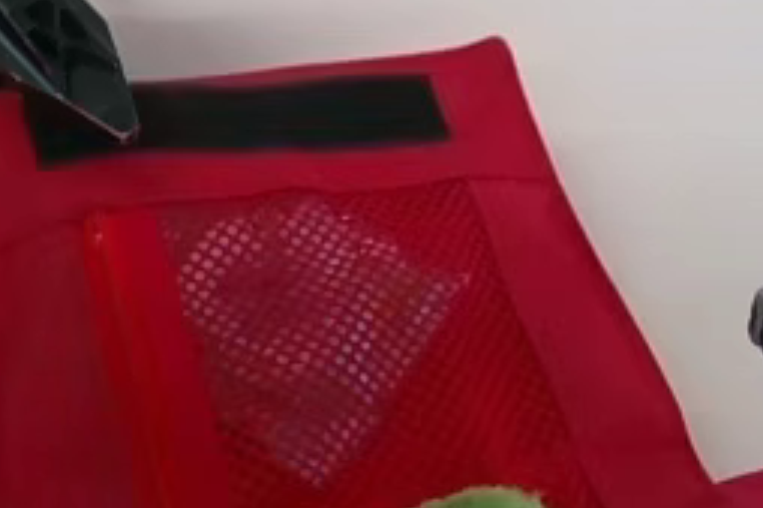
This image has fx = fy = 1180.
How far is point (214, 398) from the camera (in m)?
0.28
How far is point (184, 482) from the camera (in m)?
0.27
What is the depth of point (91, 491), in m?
0.27
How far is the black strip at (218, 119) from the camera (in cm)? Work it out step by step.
True size: about 12.9 cm
Edges: (32, 130), (440, 106)
Size in pixels = sqrt((440 - 32)^2 + (130 - 106)^2) = 409 px
Depth = focal length * true size / size in pixels = 1180 * 12.9 / 409 = 37.2 cm
